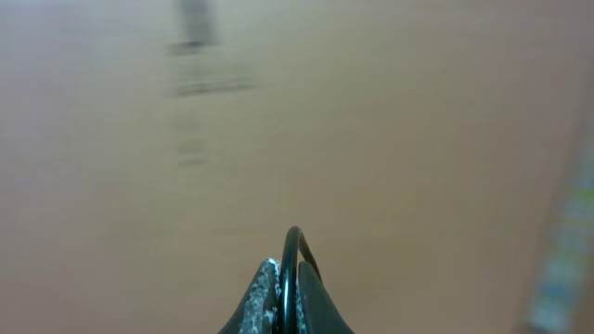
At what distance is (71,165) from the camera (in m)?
0.411

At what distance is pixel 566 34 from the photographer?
0.430 meters

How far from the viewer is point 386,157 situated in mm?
477

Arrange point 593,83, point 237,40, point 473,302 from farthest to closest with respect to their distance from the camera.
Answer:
point 473,302
point 593,83
point 237,40

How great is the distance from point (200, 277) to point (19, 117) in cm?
34.0

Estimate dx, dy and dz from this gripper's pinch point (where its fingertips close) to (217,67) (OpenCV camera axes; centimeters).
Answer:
(-10.1, -16.5, 30.1)

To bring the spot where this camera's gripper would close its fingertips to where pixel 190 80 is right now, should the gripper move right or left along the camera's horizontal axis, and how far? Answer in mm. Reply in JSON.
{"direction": "left", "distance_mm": 137}

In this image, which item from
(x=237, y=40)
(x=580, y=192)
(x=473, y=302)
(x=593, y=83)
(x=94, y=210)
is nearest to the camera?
(x=237, y=40)

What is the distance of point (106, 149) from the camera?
411 mm

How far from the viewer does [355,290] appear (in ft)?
1.859

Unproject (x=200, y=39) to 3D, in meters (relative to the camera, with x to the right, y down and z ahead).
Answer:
(-0.118, -0.160, 0.379)

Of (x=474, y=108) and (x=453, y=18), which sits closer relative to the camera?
(x=453, y=18)

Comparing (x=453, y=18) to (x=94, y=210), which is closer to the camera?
(x=453, y=18)

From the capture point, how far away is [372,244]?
535mm

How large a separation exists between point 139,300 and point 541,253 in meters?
0.768

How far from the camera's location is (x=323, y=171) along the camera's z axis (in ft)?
1.546

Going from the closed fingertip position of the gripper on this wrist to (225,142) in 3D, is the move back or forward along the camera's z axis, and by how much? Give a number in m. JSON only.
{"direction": "forward", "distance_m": 0.338}

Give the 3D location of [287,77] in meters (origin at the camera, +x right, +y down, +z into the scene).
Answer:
(-0.009, -0.120, 0.411)

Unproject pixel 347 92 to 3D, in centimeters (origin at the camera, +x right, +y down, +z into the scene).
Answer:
(7.6, -10.4, 42.8)

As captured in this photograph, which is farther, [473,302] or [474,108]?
[473,302]

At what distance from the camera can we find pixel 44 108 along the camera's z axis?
381 millimetres

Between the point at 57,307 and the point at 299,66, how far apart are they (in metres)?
0.542

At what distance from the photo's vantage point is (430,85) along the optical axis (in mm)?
439

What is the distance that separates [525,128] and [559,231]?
0.243m

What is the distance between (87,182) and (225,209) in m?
0.195

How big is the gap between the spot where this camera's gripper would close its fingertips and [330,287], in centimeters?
50.2

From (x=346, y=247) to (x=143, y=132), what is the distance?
373mm
